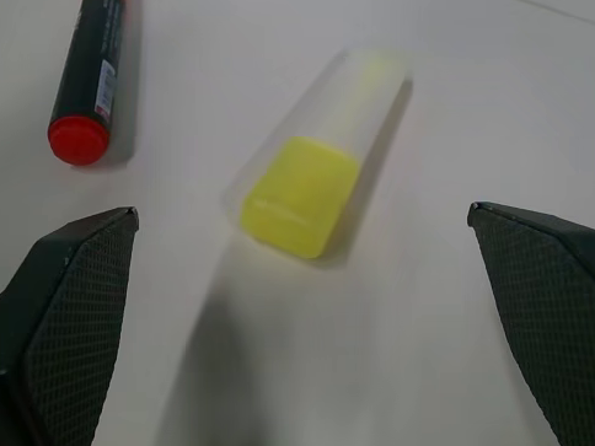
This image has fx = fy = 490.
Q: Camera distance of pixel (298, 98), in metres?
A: Looks like 0.181 m.
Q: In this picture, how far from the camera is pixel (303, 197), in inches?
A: Roughly 5.4 in from the viewpoint.
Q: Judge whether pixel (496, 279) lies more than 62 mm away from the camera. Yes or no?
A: Yes.
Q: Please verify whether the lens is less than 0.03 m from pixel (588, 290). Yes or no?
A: No.
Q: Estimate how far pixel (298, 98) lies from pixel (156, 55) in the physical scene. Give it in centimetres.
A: Straight line: 6.4 cm.
